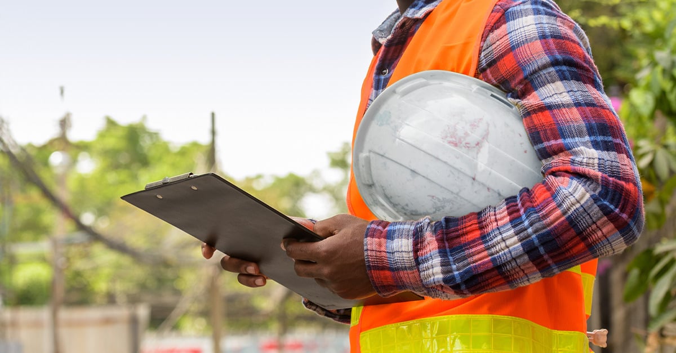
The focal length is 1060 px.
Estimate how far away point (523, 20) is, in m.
1.139
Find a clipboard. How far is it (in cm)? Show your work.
Position in the image: (241, 229)
Edges: (150, 183), (419, 299)
Size in the image = √((419 - 150)² + (299 - 183)²) = 293 px
Real size ≈ 31.3 cm
Distance = focal length · real size / size in the image = 1060 · 31.3 / 293 = 113.2 cm
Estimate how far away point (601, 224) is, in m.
1.037
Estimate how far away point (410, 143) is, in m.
1.150
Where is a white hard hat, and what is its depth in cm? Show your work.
Position in the image: (441, 148)
Edges: (352, 157), (529, 141)
Size in the image = √((529 - 352)² + (157 - 141)²) = 178 px
Real size ≈ 19.2 cm
Distance = focal length · real size / size in the image = 1060 · 19.2 / 178 = 114.3 cm
